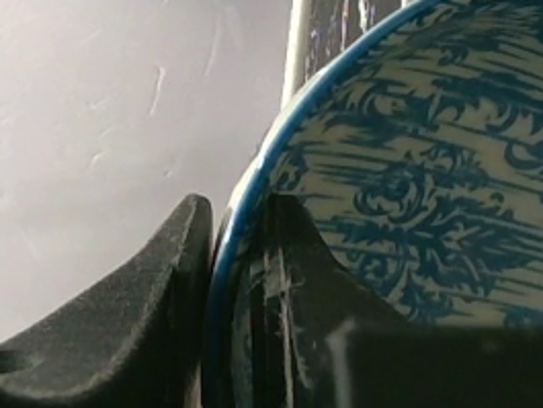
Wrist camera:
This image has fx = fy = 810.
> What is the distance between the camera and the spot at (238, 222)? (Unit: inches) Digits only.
4.8
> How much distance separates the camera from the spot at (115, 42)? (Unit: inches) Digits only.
34.7
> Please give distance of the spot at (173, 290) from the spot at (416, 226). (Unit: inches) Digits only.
3.4
